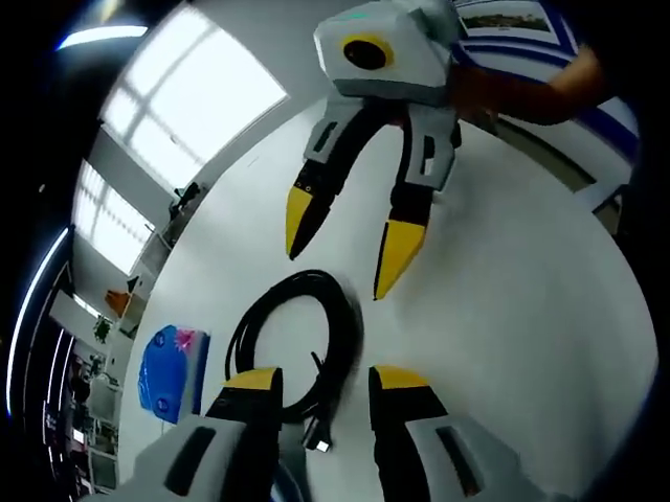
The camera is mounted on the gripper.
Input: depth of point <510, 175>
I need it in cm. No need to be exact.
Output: roughly 14 centimetres
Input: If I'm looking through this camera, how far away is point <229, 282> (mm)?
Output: roughly 313 millimetres
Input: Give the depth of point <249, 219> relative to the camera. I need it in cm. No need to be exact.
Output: roughly 42 centimetres
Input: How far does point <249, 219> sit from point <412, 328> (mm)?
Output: roughly 389 millimetres
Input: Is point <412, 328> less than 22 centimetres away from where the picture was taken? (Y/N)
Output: Y
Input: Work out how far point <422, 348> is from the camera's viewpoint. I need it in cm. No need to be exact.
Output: roughly 12 centimetres
